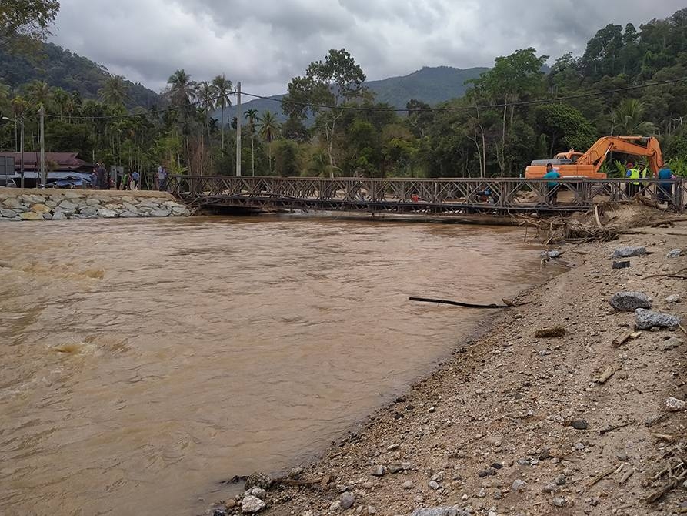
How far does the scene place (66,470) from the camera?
147 inches

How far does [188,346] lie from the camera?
6.35m

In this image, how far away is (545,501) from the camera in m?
2.74

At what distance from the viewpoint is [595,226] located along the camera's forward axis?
1502 cm

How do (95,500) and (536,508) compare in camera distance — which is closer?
(536,508)

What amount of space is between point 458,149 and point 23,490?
39393 mm

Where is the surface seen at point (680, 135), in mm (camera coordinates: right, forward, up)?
(24330, 39477, 8805)

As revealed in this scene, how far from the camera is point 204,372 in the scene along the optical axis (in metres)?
5.50

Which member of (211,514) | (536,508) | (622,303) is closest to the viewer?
(536,508)

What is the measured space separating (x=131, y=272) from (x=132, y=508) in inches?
340

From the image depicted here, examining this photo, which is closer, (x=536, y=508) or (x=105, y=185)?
(x=536, y=508)

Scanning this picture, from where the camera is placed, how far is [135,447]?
403 centimetres

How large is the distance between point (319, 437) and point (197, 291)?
576 centimetres

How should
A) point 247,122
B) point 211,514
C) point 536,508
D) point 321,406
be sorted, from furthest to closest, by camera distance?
point 247,122 → point 321,406 → point 211,514 → point 536,508

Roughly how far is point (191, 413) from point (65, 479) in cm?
111

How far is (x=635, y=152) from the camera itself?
2145 centimetres

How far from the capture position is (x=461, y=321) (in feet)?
23.4

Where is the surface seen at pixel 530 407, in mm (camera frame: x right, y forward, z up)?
(1330, 3919, -1064)

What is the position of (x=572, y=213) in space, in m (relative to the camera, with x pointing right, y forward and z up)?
(8.63, 20.68, 1.66)

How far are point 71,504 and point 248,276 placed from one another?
25.1 feet

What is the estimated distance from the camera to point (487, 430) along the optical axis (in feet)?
12.1

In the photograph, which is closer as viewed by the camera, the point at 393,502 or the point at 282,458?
the point at 393,502

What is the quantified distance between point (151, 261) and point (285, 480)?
10.4 m
